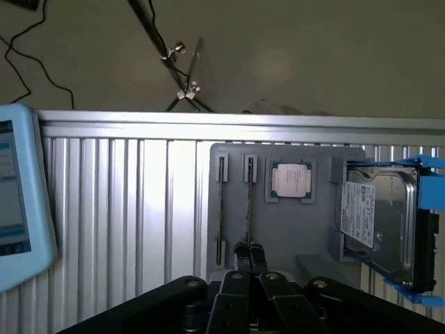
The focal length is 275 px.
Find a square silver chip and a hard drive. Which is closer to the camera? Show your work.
Square silver chip: pixel (292, 182), depth: about 34.6 cm
Hard drive: pixel (372, 223), depth: about 26.5 cm
Comparison: 26.5 < 34.6
Closer to the camera: hard drive
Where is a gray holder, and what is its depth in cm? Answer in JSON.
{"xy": [278, 237], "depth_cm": 35.9}
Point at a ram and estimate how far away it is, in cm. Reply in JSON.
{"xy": [250, 202], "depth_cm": 35.3}
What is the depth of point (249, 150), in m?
0.358
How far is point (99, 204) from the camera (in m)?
0.366
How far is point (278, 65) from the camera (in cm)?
123.4
